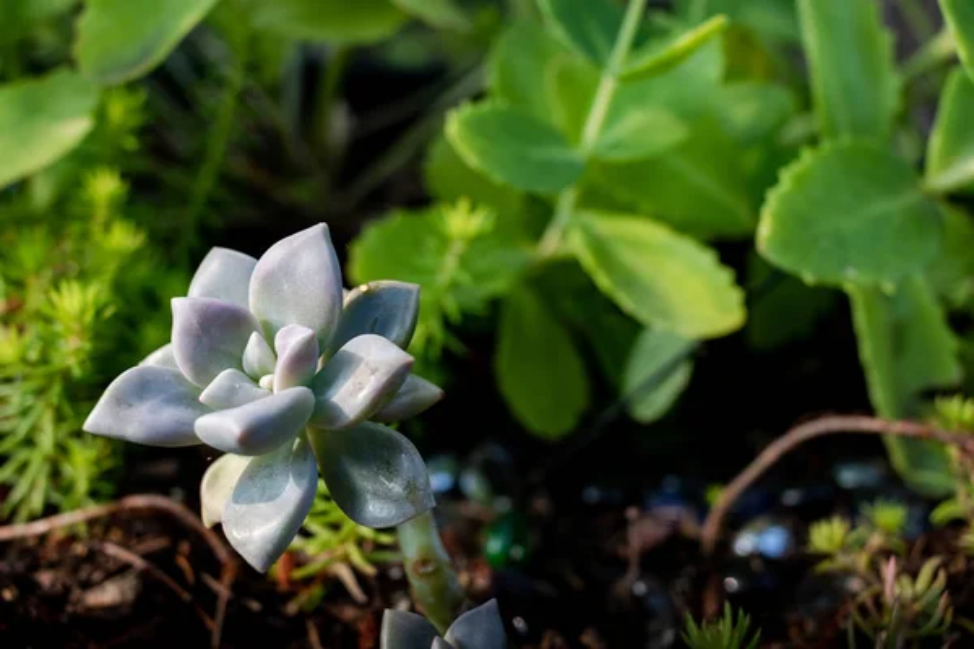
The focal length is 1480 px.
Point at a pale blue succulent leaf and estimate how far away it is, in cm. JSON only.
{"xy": [271, 503], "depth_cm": 27.8}
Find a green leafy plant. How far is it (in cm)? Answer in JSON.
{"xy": [883, 576], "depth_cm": 33.7}
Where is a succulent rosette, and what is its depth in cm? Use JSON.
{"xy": [283, 393], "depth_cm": 27.1}
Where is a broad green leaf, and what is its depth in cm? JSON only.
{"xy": [906, 369], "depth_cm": 42.7}
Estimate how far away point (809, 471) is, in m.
0.455
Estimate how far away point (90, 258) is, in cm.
39.9
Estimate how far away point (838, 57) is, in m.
0.410
